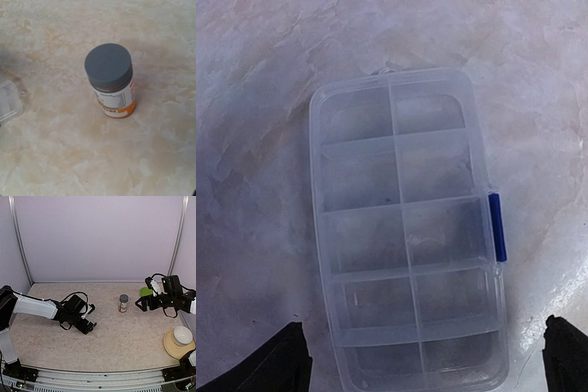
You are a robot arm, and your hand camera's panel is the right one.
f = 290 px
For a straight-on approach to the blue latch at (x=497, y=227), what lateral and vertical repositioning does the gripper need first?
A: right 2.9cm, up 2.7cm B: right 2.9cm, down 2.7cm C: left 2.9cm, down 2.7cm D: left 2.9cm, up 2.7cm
A

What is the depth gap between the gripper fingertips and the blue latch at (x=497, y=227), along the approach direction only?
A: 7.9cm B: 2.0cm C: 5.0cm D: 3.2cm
D

